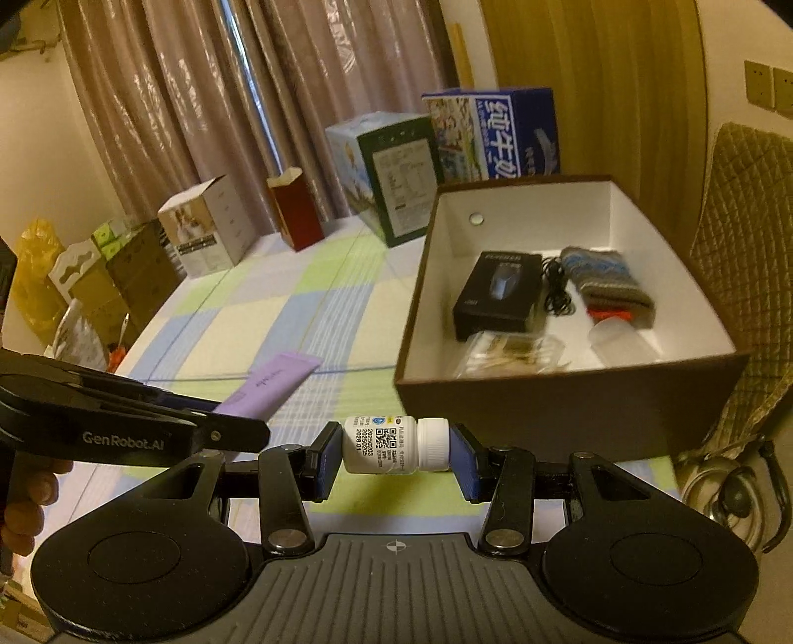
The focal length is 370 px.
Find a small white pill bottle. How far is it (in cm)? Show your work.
Pixel: (375, 444)
Endpoints: (396, 416), (396, 473)
Span in the image = 473 − 416 = 57 px
Physical span ≈ 2.2 cm
Depth = focal length × physical span / span in the image = 370 × 2.2 / 57 = 14.3 cm
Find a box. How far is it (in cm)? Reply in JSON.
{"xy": [386, 162], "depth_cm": 52.4}
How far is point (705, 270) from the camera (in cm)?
58.5
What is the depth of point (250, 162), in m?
1.417
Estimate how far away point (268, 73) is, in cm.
114.5
